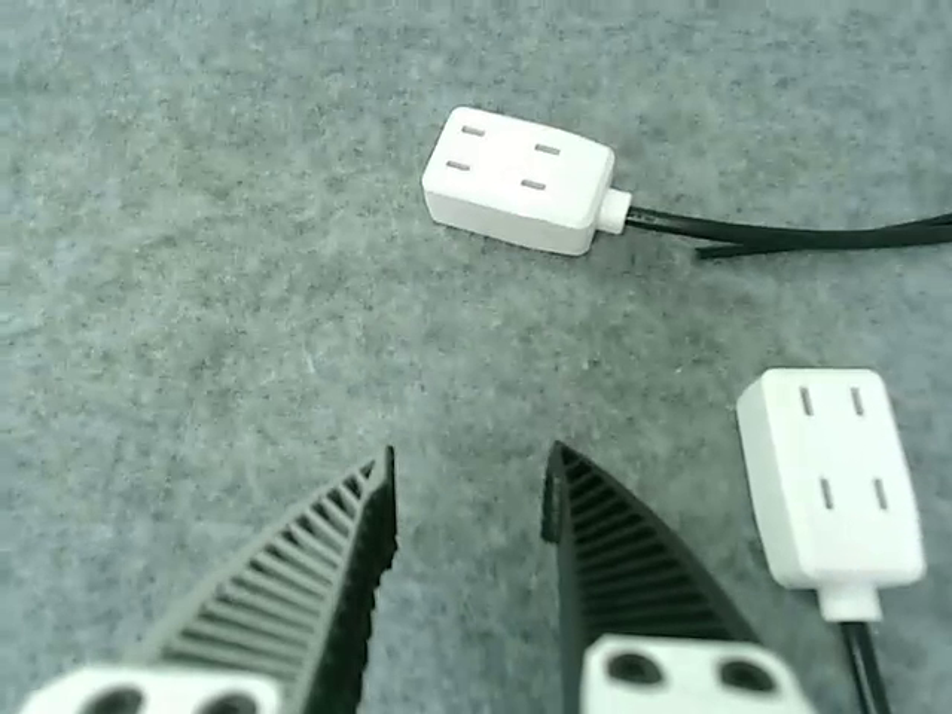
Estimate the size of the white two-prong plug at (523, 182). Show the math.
True size ~ 5.6 cm
Edge pixels: (430, 158), (626, 210)
Size in pixels = sqrt((626 - 430)**2 + (210 - 158)**2) = 203 px
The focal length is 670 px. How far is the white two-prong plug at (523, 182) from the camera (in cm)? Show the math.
Depth = focal length * true size / size in pixels = 670 * 5.6 / 203 = 18.5 cm
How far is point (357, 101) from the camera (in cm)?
22.1
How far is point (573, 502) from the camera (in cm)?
10.9
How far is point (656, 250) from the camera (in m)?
0.195
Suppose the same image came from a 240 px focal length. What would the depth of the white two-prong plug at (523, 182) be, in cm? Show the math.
Depth = focal length * true size / size in pixels = 240 * 5.6 / 203 = 6.6 cm
